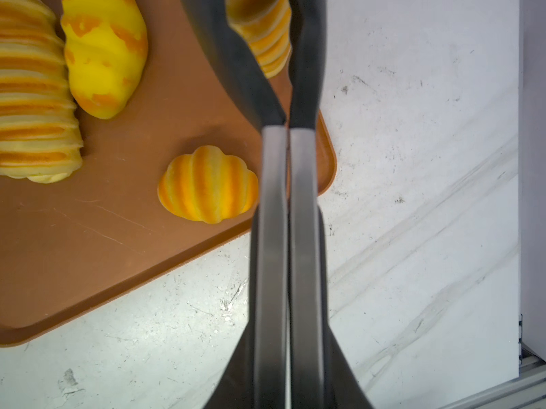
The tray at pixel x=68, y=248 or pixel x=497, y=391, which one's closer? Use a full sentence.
Out of pixel x=497, y=391 and the tray at pixel x=68, y=248, closest to the camera is the tray at pixel x=68, y=248.

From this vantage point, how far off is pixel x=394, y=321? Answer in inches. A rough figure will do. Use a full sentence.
Seen from the camera, pixel x=394, y=321 lies at a depth of 12 inches.

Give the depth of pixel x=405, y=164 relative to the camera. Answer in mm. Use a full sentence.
Pixel x=405, y=164 appears at a camera distance of 280 millimetres.

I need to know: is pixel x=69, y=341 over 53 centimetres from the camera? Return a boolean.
false

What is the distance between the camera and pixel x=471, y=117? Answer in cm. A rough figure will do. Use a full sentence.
From the lens, pixel x=471, y=117 is about 29 centimetres away.

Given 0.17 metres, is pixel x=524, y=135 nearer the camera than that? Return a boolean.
false

